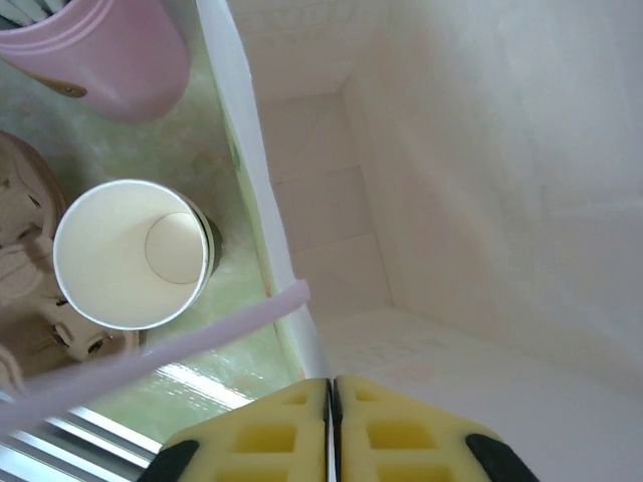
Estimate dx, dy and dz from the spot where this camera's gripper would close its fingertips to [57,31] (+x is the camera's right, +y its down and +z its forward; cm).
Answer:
(-14.1, -14.6, 10.9)

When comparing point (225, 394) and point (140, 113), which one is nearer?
point (140, 113)

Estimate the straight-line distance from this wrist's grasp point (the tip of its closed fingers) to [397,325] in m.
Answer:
0.226

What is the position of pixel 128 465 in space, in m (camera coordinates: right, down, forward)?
(-0.178, 0.203, 0.351)

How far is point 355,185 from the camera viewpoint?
0.360 metres

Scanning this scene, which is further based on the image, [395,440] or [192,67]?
[192,67]

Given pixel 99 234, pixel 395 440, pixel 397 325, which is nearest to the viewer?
pixel 395 440

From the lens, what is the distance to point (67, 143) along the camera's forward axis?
1.123 feet

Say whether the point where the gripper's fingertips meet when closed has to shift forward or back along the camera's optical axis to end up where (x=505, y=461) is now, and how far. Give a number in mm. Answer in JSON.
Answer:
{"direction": "back", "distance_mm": 36}

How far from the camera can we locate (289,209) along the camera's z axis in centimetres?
35.5

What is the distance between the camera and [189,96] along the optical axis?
0.349m

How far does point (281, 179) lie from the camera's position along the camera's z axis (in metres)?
0.353

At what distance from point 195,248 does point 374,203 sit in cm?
16.0

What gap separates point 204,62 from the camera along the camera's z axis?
35.0 centimetres

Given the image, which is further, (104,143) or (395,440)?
(104,143)

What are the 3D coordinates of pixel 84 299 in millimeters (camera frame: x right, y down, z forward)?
(-144, 35, 233)

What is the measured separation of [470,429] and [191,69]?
36.9 cm

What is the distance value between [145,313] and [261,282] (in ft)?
0.400

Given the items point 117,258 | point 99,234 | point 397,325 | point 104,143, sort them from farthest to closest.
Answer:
1. point 104,143
2. point 397,325
3. point 117,258
4. point 99,234

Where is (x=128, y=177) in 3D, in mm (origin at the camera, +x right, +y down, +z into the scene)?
(-175, -57, 347)

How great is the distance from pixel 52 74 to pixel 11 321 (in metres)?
0.192

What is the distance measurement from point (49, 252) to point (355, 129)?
0.865 ft

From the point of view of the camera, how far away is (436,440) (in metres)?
0.063

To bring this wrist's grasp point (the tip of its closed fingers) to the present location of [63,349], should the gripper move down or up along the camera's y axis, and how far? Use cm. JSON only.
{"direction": "down", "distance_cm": 5.4}

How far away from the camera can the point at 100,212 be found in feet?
0.805

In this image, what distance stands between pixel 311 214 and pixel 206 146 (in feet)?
0.371

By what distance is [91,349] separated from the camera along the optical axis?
325 millimetres
